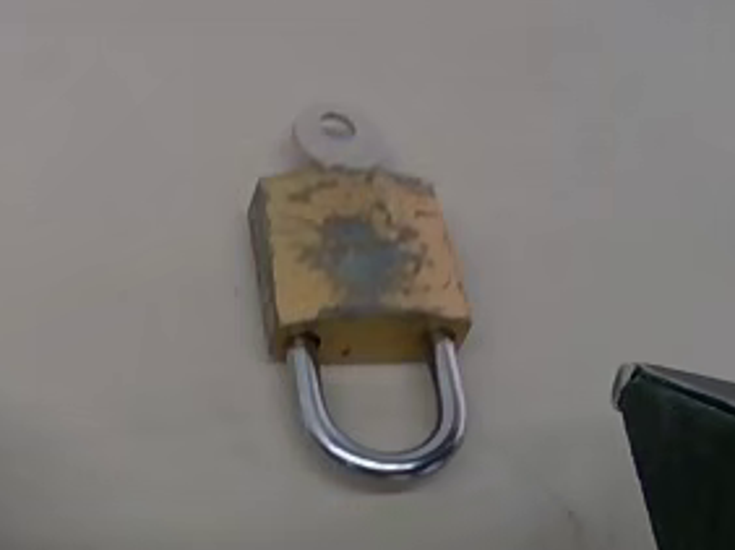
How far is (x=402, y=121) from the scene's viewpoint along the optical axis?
6.16 inches

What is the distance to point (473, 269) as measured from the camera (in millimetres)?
141

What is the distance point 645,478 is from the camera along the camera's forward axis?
101mm

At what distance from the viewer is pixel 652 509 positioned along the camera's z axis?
0.099m

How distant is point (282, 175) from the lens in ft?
0.437

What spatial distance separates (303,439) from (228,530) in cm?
1.5

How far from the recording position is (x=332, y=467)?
0.117m

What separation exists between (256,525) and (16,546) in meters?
0.026

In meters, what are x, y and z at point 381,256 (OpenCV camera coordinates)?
(0.001, -0.002, 0.127)

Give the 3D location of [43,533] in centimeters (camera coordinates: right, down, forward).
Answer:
(-3.4, 2.7, 10.3)

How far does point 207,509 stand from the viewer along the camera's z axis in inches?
4.34

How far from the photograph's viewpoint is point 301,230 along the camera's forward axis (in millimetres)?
128

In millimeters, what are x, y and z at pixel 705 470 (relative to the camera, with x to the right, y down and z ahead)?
(28, 17, 91)

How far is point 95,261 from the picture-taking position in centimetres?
12.8
